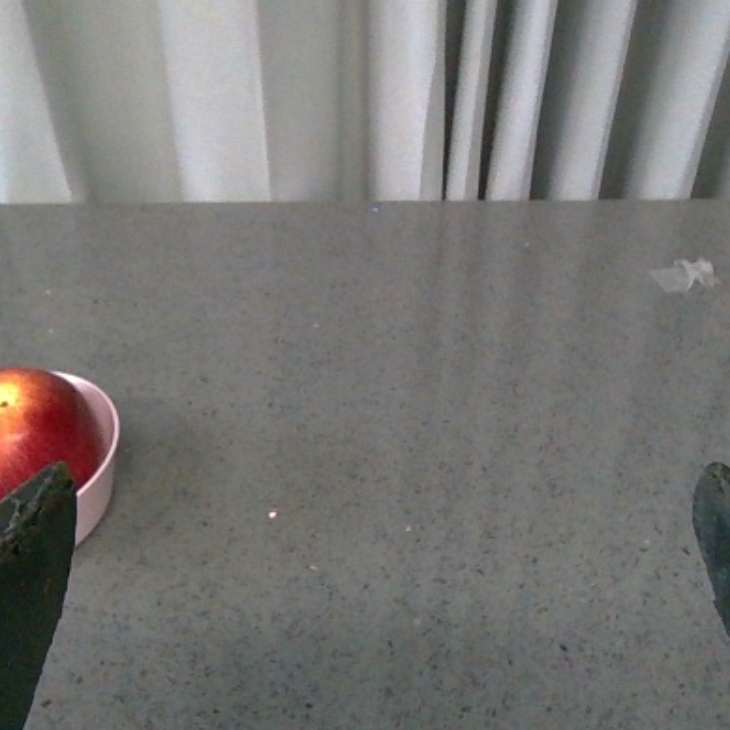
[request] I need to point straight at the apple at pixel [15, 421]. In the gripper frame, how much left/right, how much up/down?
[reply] 152 millimeters left and 146 millimeters down
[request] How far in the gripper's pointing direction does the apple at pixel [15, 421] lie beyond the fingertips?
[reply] about 199 millimeters
